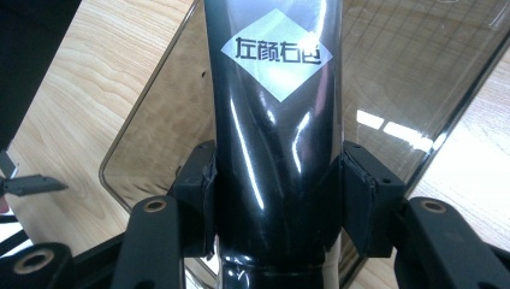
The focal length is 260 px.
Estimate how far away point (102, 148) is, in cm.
29.0
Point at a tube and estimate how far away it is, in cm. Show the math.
Pixel: (274, 37)
Edges: (217, 144), (341, 144)
Size in pixels = 341 - 217 = 124 px
Real size ≈ 3.8 cm
Depth = focal length × real size / size in pixels = 260 × 3.8 / 124 = 8.0 cm
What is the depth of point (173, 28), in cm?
27.0
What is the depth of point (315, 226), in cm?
7.5
